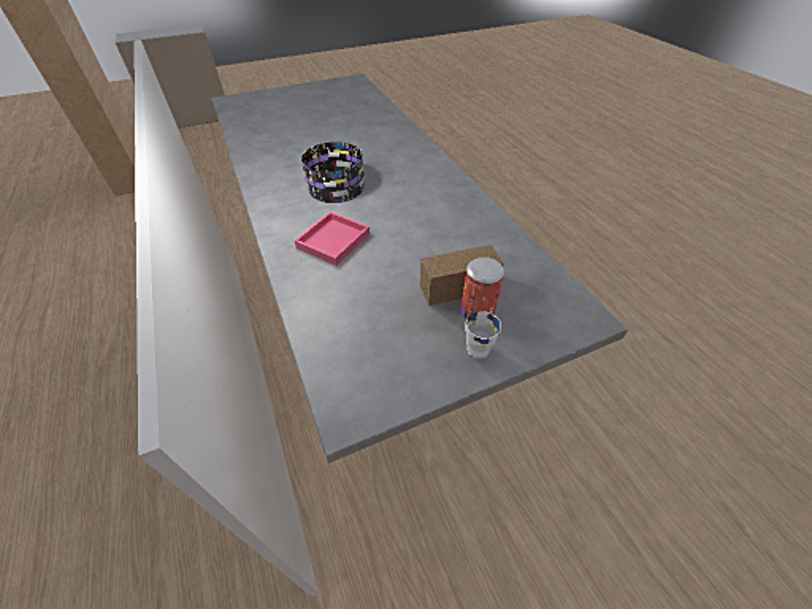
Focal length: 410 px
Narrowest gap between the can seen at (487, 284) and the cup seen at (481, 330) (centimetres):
2.8 cm
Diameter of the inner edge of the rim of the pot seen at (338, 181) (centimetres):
15.4 cm
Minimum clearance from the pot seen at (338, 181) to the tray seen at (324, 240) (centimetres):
6.7 cm
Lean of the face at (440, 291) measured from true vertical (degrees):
0°
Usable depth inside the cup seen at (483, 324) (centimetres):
7.3 cm
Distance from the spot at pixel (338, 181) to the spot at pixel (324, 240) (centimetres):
17.0 cm
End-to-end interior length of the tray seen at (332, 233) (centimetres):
12.0 cm
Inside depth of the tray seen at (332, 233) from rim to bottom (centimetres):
1.8 cm
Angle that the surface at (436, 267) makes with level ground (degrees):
1°
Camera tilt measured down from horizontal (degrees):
48°
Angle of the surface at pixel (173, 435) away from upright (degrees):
0°
